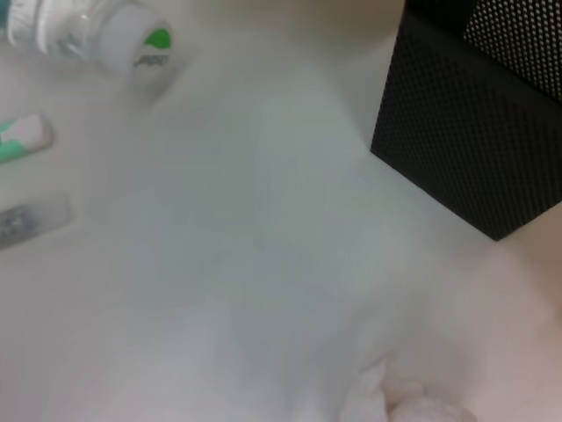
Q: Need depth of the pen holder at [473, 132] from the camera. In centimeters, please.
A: 17 cm
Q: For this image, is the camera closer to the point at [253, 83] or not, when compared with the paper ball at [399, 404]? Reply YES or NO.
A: NO
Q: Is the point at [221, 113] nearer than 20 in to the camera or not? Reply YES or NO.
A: YES
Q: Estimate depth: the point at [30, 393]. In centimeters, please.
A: 23 cm
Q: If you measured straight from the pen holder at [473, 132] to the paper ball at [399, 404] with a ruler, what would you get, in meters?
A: 0.11 m
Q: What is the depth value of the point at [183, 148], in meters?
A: 0.26 m
